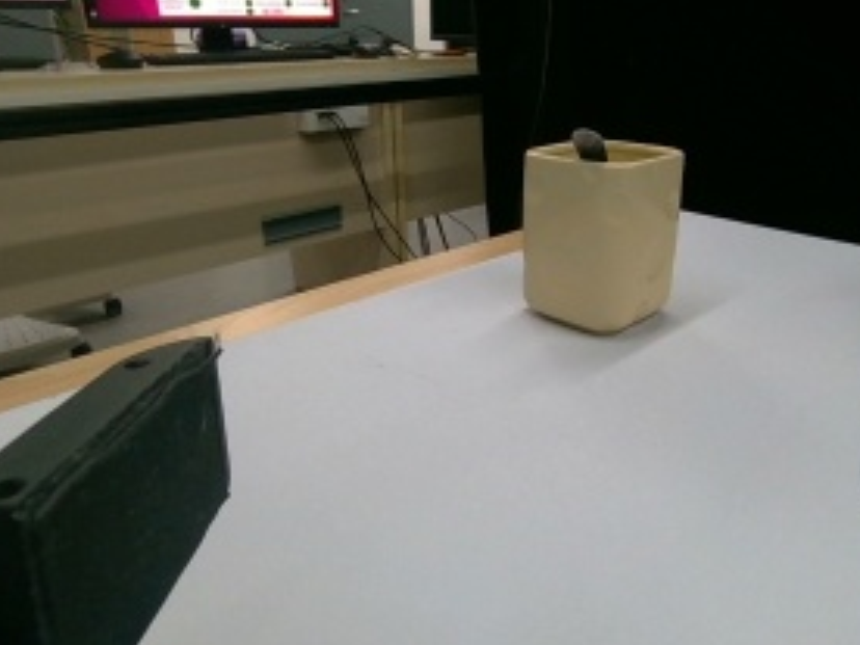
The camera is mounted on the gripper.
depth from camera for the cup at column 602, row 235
40.0 centimetres from the camera.
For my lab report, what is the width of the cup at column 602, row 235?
My estimate is 10.0 centimetres.
